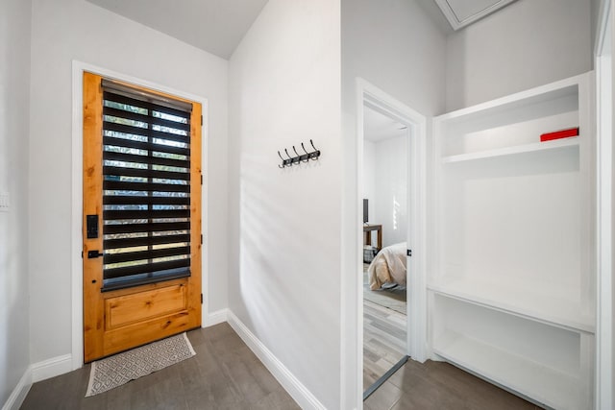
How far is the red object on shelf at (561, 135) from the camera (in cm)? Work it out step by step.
Edges: (539, 138), (579, 131)
Actual span ≈ 26.1 cm
Apparent span = √((579 − 539)² + (138 − 131)²) = 41 px
Focal length ≈ 230 px
Distance = focal length × actual span ÷ apparent span = 230 × 26.1 ÷ 41 = 146.4 cm
